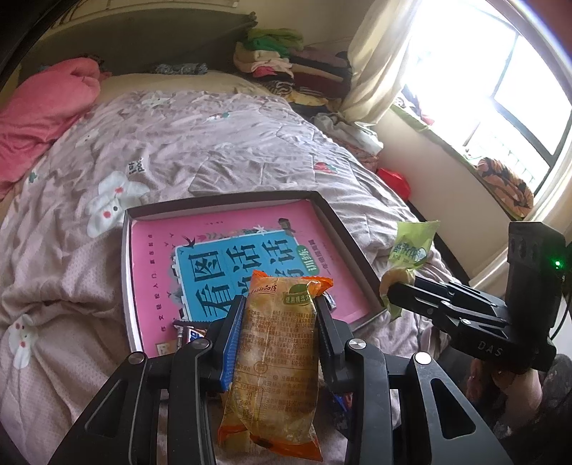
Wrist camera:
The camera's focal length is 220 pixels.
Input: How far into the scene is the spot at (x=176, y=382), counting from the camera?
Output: 6 centimeters
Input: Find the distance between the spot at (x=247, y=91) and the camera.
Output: 90 centimeters
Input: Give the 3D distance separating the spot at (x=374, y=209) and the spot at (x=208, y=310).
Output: 37 centimeters
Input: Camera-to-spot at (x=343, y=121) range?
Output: 140 centimeters
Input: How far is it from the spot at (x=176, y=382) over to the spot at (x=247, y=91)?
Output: 117 centimeters
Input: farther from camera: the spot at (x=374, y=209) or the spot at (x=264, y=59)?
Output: the spot at (x=264, y=59)
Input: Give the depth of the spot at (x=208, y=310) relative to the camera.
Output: 22 centimeters
